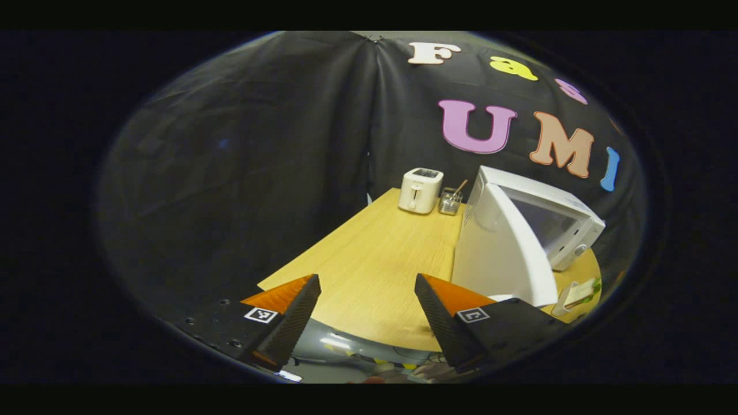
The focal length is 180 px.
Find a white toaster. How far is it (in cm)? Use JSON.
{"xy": [420, 190], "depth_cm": 59.9}
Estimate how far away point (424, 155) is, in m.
0.752
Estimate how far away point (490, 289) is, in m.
0.171
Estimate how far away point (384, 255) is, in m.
0.440
